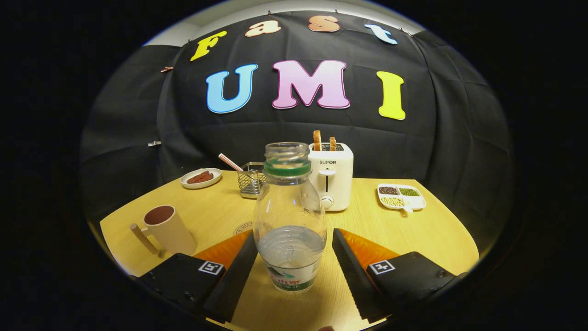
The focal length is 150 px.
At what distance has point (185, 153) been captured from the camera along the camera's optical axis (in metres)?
0.82

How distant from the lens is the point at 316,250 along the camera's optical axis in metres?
0.11

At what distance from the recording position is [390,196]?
14.79 inches

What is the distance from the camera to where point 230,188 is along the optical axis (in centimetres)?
50.1

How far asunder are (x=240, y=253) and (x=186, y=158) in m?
1.04

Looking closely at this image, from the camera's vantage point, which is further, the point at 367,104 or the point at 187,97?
the point at 187,97

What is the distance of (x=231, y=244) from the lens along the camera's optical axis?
0.352 ft

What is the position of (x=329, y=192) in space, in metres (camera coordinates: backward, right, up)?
(-0.334, 0.072, -0.054)

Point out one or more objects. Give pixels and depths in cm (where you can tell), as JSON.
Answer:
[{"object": "round pale coaster", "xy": [243, 227]}, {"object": "beige cup", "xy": [167, 227]}, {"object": "clear plastic bottle", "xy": [289, 216]}, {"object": "white toaster", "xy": [331, 181], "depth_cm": 32.4}, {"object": "wooden table", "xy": [432, 234]}, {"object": "wire basket", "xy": [251, 181]}]

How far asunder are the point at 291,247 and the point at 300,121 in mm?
614

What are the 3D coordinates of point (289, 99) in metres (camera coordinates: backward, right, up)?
(-0.597, -0.038, 0.370)

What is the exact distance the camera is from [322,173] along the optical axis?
1.022 feet

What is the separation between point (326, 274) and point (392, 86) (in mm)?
846

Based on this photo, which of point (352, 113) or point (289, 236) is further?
point (352, 113)

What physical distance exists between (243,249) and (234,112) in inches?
29.15

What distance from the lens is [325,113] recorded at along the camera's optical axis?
600mm

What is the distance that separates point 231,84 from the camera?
0.60 m

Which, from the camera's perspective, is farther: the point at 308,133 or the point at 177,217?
the point at 308,133
